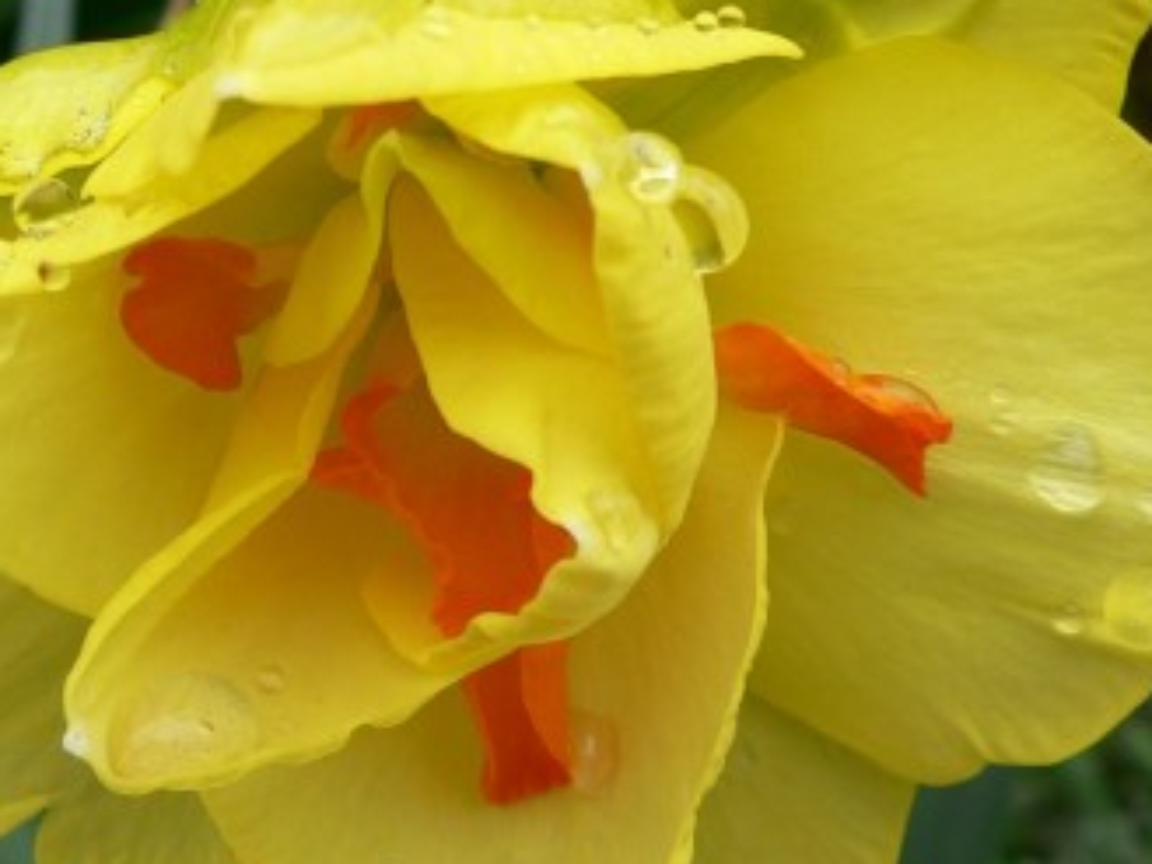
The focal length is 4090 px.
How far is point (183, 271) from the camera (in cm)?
20.6
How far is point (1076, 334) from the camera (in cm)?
20.4
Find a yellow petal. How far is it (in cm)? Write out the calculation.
Pixel: (1045, 397)
Endpoints: (905, 47), (1122, 711)
Size in pixels = sqrt((1122 - 905)^2 + (711 - 47)^2) = 699 px
Real size ≈ 3.5 cm
Distance from the camera = focal length * real size / size in pixels = 4090 * 3.5 / 699 = 20.5 cm
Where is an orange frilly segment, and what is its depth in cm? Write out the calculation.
Pixel: (467, 564)
Endpoints: (386, 379), (561, 785)
Size in pixels = sqrt((561 - 386)^2 + (785 - 379)^2) = 442 px
Real size ≈ 2.2 cm
Distance from the camera = focal length * real size / size in pixels = 4090 * 2.2 / 442 = 20.4 cm
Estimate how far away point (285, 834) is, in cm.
20.8
